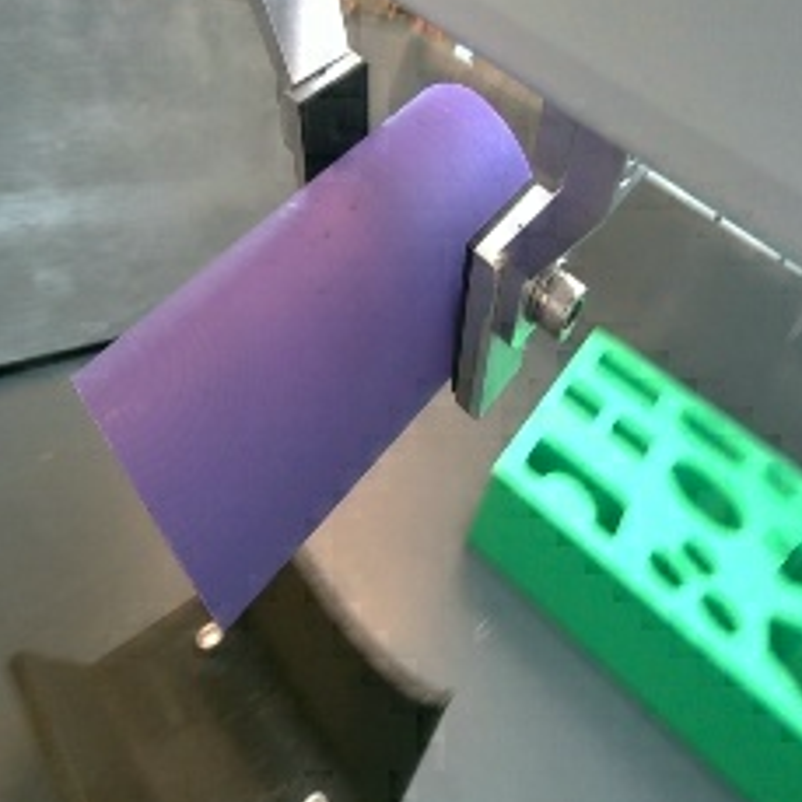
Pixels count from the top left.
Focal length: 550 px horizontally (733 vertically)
The estimated depth of the purple cylinder at [246, 404] from the camera is 10.5 cm.
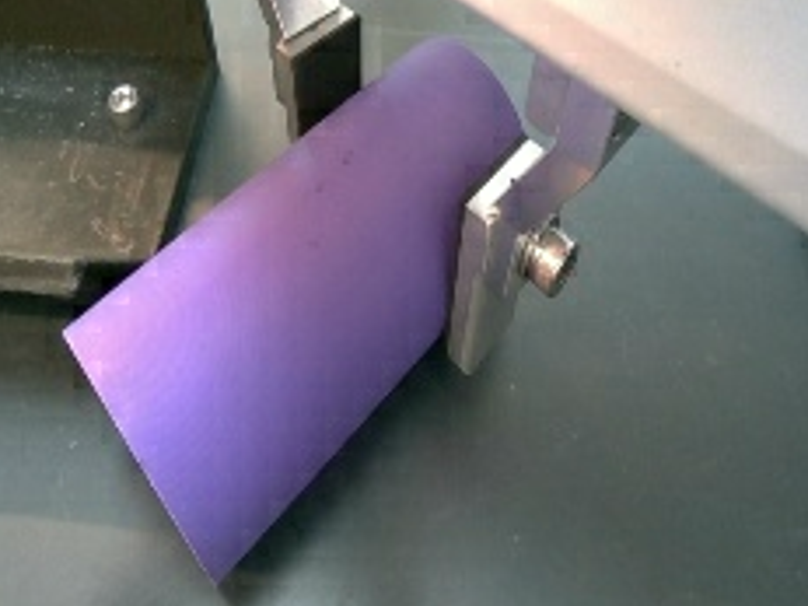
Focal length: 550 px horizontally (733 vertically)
The estimated depth of the purple cylinder at [239, 359] from the camera is 11.0 cm.
